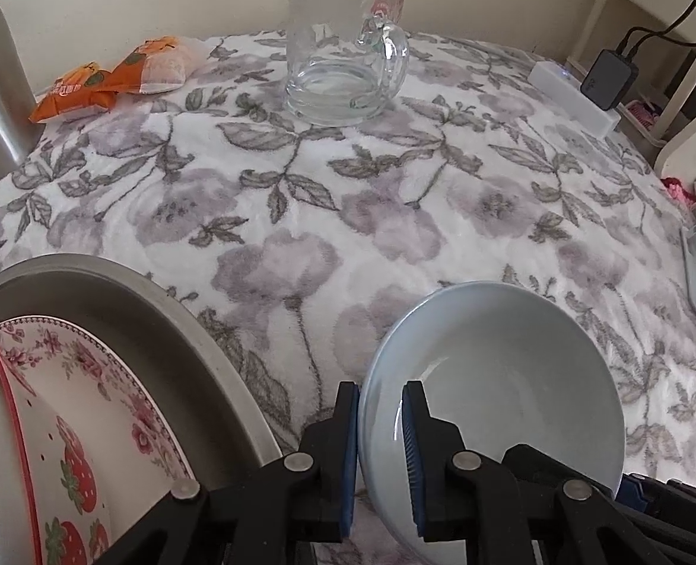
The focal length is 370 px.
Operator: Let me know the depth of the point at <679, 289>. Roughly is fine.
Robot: 21 cm.
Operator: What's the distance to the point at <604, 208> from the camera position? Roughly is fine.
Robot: 25 cm.
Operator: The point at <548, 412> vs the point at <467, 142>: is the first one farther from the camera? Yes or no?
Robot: No.
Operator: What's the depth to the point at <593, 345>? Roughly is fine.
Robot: 13 cm.
